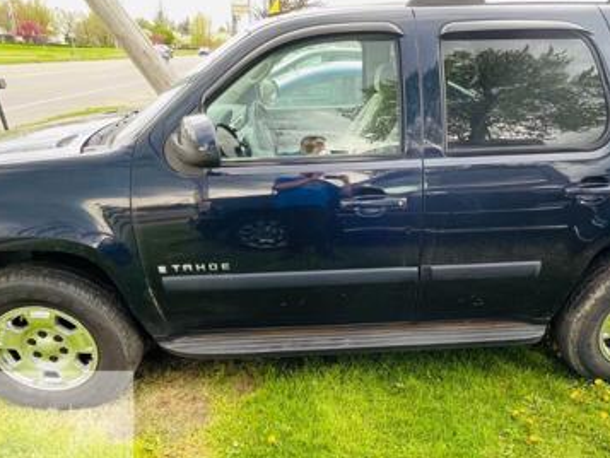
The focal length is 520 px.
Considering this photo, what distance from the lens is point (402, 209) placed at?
2350 millimetres

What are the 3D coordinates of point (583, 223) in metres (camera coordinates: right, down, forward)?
(1.34, -0.03, 2.36)

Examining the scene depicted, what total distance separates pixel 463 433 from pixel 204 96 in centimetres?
200

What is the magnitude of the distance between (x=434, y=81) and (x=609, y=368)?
1.82 meters

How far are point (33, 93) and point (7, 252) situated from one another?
1782cm

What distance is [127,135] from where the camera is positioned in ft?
8.23

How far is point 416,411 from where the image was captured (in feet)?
8.48

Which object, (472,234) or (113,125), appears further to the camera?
(113,125)

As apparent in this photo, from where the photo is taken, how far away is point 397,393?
8.91 ft

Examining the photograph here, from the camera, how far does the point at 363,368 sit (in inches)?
115

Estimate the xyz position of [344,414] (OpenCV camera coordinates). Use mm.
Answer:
(205, 940, 2587)

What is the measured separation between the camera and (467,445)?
2.35 meters

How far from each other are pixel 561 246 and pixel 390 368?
115 cm

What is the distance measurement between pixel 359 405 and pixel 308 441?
13.9 inches

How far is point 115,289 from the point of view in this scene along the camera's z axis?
268 cm

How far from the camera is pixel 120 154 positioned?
2427 mm

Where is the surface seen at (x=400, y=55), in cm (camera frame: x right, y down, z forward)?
(44, -78, 237)

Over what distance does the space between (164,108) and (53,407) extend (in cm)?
161

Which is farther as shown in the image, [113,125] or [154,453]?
[113,125]

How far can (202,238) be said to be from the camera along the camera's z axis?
243 centimetres

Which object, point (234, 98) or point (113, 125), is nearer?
point (234, 98)
